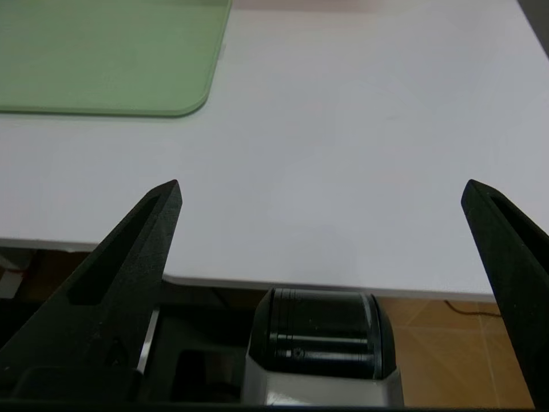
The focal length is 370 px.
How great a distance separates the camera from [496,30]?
18.54 inches

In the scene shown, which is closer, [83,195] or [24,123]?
[83,195]

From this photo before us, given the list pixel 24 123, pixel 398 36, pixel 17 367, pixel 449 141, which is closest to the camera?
pixel 17 367

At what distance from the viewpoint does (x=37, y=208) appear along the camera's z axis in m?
0.334

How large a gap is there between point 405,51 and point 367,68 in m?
0.062

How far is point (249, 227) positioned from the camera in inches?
12.45

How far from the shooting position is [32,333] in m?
0.069

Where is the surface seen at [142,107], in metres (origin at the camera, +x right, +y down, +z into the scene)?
(-0.140, -0.105, 0.401)

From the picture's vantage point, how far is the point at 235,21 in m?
0.491

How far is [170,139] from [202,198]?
82 millimetres

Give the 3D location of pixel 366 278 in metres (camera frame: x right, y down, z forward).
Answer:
(0.072, 0.057, 0.287)

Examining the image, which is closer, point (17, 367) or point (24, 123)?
point (17, 367)

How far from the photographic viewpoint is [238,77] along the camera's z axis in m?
0.427

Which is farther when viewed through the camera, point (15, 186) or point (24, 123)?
point (24, 123)

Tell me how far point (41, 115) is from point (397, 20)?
1.462ft

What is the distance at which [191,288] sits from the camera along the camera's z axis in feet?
1.165

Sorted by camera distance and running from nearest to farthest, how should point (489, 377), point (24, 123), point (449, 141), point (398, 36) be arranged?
point (449, 141) < point (24, 123) < point (398, 36) < point (489, 377)

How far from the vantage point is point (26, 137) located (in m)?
0.383

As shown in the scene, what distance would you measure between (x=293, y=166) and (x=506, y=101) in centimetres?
25.3

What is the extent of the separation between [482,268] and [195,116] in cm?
30.6

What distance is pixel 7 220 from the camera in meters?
0.327

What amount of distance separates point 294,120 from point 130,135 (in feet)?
0.547

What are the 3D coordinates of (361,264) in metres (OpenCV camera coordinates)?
(0.069, 0.047, 0.294)
